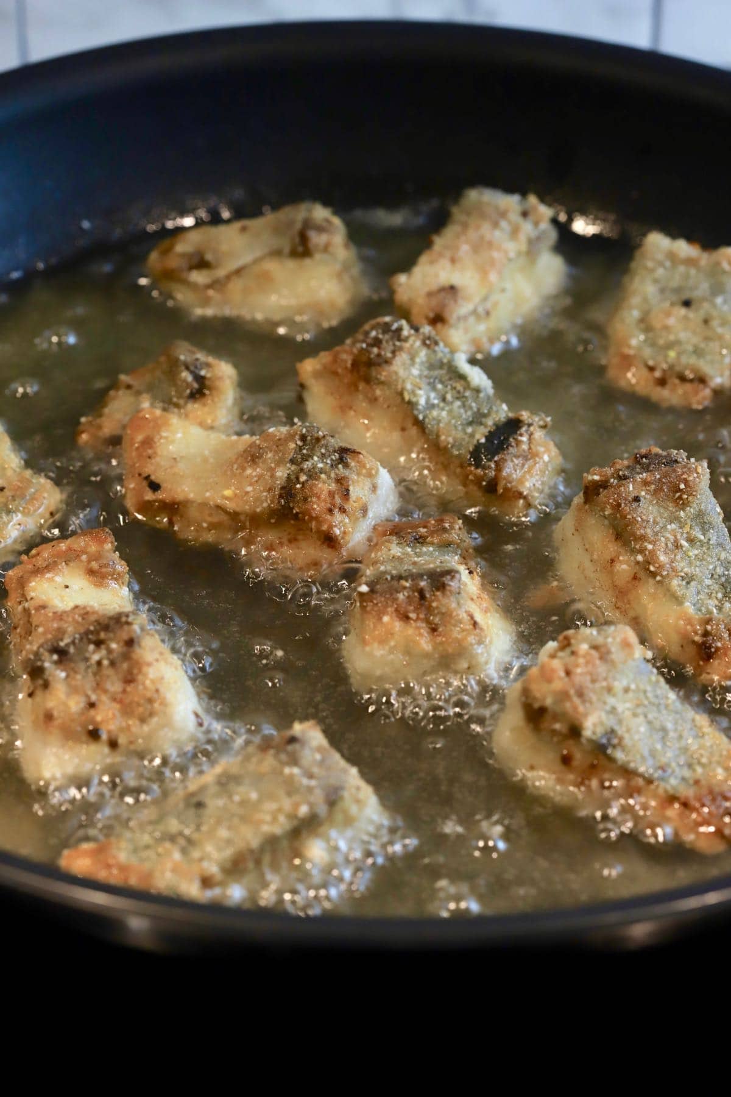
In the real world, how long is the breaded fish piece near 240,820? Tell me briefly. The overall length of the breaded fish piece near 240,820 works out to 6 cm.
From this vantage point, how far off is the breaded fish piece near 240,820? Tell me briefly. The range from the camera to the breaded fish piece near 240,820 is 38 cm.
